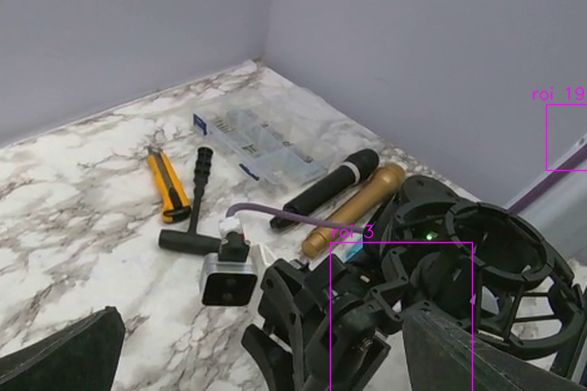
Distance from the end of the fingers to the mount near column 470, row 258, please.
~10.8 cm.
